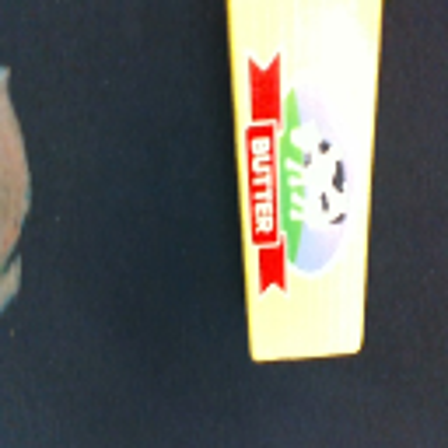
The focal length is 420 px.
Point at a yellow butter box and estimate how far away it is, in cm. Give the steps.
Position in the image: (306, 71)
Endpoints: (239, 180), (369, 180)
Span in pixels = 369 - 239 = 130 px
Actual span: about 3.3 cm
Depth = focal length * actual span / span in pixels = 420 * 3.3 / 130 = 10.7 cm
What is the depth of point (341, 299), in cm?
12.1
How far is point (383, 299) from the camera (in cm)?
14.3
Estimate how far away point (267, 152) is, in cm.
10.8
